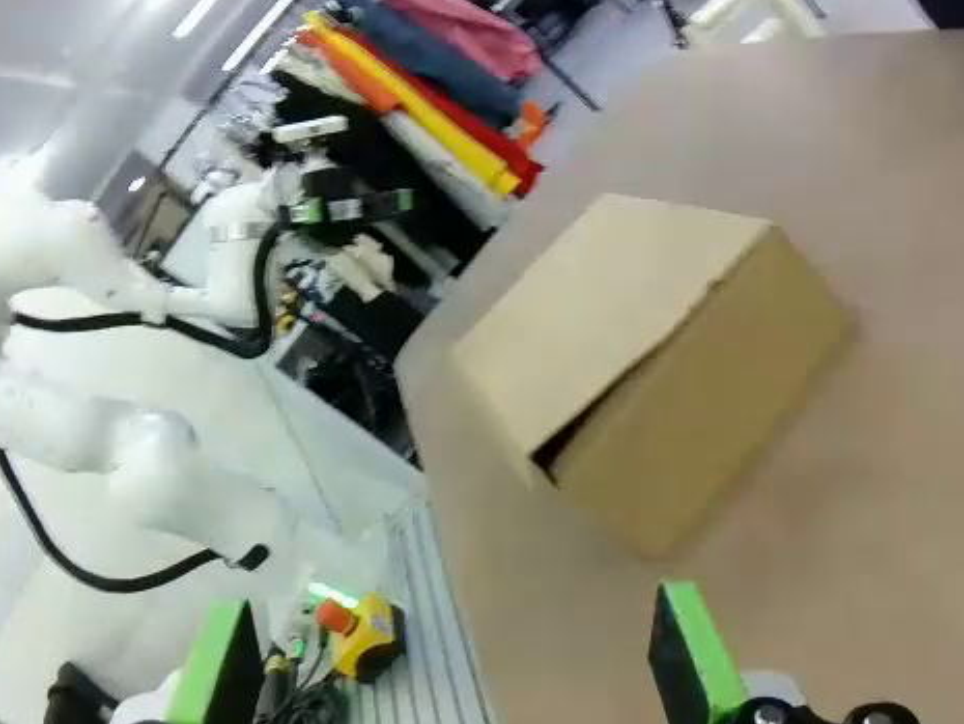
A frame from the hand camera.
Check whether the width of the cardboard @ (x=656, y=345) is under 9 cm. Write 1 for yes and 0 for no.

0

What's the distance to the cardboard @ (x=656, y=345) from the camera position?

Around 377 mm.

